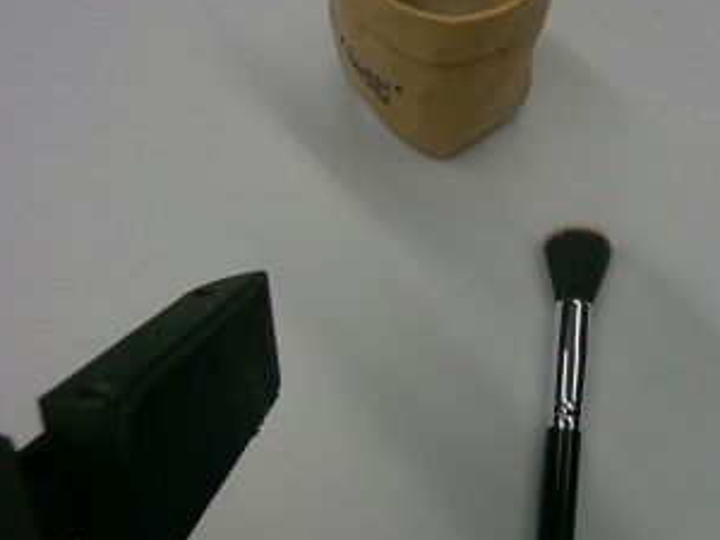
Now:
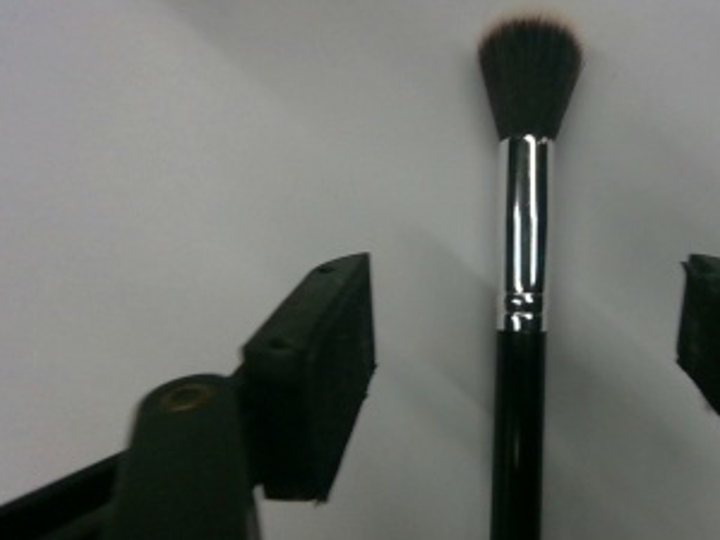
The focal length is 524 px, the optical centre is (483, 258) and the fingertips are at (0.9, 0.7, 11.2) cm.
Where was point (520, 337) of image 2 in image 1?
[563, 433]
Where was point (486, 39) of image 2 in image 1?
[551, 238]
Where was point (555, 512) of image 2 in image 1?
out of view
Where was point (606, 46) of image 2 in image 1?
[628, 250]
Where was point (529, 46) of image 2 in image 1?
[581, 243]
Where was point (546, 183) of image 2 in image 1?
[586, 332]
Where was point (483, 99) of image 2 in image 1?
[546, 275]
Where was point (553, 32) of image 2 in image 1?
[596, 237]
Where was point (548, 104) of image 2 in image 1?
[591, 281]
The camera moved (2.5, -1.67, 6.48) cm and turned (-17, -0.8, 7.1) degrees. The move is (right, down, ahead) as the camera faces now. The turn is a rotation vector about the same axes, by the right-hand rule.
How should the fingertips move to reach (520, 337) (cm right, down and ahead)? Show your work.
Same point in image 1: (563, 433)
Lens distortion: small
Without the rotation = (563, 433) rotated by (17, 0.8, -7.1) degrees = (577, 261)
Shift in y = 261 - 337 = -76 px
Pixels from centre = 261 - 258 = 3 px
Depth = (focal length * move down - pixels from centre * move ahead) / shift = (524 * (-1.67) - 3 * 6.48) / (-76) = (-875.08 - 19.44) / (-76) = -894.52 / (-76) = 11.8 cm
Right of the camera = (x - centre x) * depth / focal length = (520 - 483) * 11.8 / 524 = 0.8 cm
Down from the camera = (y - centre y) * depth / focal length = (337 - 258) * 11.8 / 524 = 1.8 cm
Offset = (right, down, depth) - fingertips = (0.8, 1.8, 11.8) - (0.9, 0.7, 11.2) = (-0.1, 1.1, 0.6) cm
Would the fingertips close on that exact spot? maybe
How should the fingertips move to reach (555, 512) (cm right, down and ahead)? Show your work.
Same point in image 1: out of view, so can't triangulate
Estimated depth: about 12.6 cm
Right of the camera = (x - centre x) * depth / focal length = (555 - 483) * 12.6 / 524 = 1.7 cm
Down from the camera = (y - centre y) * depth / focal length = (512 - 258) * 12.6 / 524 = 6.1 cm
Offset = (right, down, depth) - fingertips = (1.7, 6.1, 12.6) - (0.9, 0.7, 11.2) = (0.8, 5.4, 1.4) cm
Would the fingertips close on that exact spot? no
